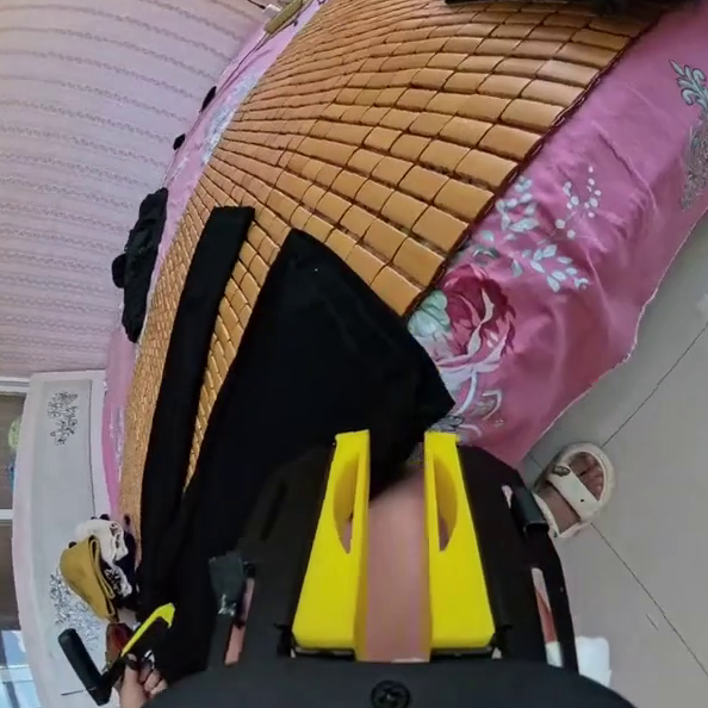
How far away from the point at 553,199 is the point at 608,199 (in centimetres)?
3.8

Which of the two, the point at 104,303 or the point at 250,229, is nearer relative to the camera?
the point at 250,229

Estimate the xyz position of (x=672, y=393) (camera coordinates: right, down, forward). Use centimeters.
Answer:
(55.2, 3.5, 41.6)

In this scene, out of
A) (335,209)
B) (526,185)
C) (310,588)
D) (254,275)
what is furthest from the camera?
(254,275)

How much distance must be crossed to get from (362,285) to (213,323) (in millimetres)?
282

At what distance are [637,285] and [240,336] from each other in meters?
0.387

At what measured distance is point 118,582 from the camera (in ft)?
2.309

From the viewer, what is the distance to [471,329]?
193mm

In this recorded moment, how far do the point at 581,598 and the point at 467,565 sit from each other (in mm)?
671

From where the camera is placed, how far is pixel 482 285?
0.185 m

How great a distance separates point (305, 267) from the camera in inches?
10.90

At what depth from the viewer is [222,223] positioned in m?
0.466

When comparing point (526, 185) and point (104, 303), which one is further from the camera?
point (104, 303)

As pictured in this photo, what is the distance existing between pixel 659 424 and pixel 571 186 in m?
0.522

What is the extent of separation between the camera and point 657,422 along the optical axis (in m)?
0.423

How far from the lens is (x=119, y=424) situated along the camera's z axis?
1168 millimetres

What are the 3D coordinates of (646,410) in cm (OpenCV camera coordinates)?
(51.0, 7.0, 44.1)

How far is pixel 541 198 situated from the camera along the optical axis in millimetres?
165

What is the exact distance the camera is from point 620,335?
0.813ft

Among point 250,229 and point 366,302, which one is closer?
point 366,302

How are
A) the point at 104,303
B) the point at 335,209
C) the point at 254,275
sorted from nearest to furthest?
the point at 335,209
the point at 254,275
the point at 104,303

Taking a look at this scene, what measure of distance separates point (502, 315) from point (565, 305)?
0.133 ft

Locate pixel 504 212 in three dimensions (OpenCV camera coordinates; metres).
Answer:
(0.083, -0.085, 0.176)
